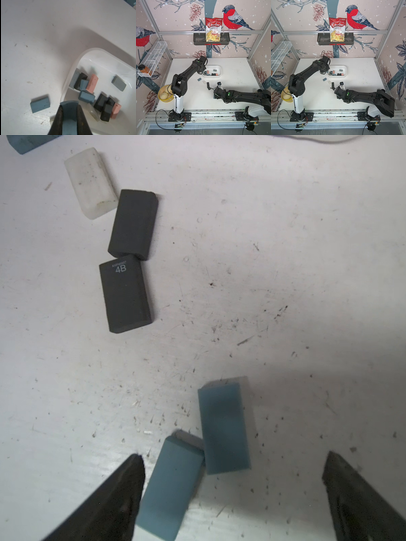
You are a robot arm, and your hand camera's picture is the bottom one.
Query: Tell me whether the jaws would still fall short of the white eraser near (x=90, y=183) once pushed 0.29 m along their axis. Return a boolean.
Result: false
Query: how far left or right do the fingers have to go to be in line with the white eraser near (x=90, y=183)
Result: left 104 mm
